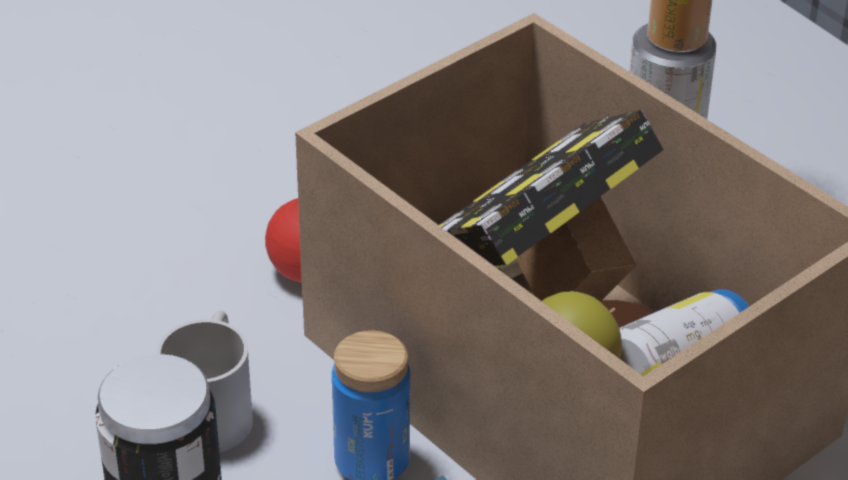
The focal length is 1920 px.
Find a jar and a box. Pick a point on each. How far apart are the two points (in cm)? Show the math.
Jar: at (371, 406), depth ≈ 146.0 cm
Box: at (554, 187), depth ≈ 147.3 cm
Offset in the image plane ≈ 21.8 cm
Depth offset = 147.3 - 146.0 = 1.3 cm
Straight-line distance = sqrt(offset in the image plane^2 + depth offset^2) = sqrt(21.8^2 + 1.3^2) = 21.8 cm
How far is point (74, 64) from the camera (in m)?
1.958
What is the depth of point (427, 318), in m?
1.479
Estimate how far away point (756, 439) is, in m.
1.460
